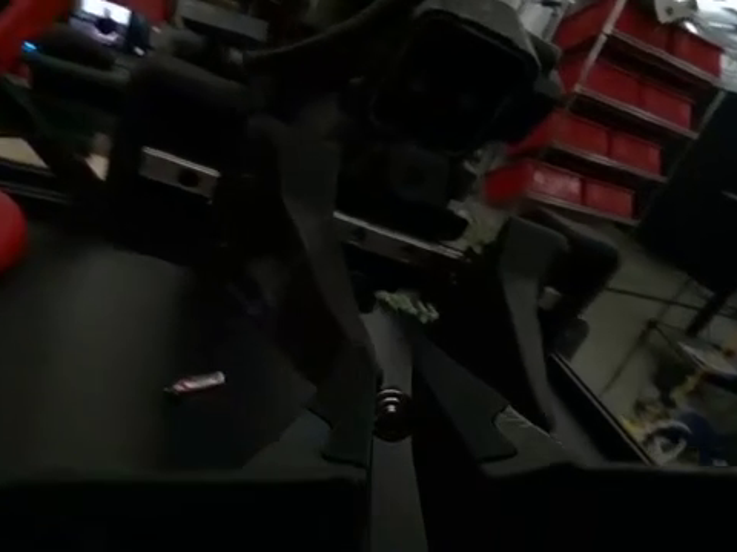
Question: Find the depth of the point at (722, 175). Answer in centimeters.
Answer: 317.0 cm

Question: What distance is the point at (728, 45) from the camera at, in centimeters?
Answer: 324.8 cm

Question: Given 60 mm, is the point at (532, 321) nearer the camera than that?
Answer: No

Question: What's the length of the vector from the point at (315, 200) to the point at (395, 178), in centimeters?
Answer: 4.9 cm

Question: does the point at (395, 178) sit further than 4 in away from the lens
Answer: Yes

